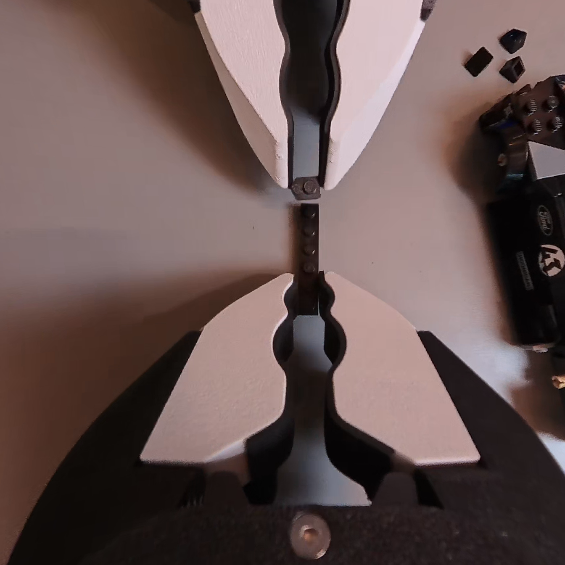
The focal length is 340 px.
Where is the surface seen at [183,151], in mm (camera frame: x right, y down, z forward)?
(-43, -58, 160)

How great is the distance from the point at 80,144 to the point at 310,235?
0.111 m

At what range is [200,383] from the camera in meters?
0.080

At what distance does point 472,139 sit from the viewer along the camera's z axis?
0.154 meters

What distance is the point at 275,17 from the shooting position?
101 mm

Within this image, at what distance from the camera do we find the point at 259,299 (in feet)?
0.363

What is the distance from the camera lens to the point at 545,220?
125 millimetres

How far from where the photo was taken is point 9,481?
144mm

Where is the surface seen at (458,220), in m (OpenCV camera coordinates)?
(0.081, -0.028, 0.150)

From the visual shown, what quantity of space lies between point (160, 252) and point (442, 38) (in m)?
0.166

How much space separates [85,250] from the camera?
15.6cm

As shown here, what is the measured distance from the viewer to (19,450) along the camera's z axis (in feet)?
0.478

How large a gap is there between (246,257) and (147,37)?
113 mm

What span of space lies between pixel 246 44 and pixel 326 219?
7.1 cm

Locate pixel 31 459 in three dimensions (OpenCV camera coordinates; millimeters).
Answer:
(-102, 73, 145)

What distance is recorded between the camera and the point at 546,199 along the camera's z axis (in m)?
0.124
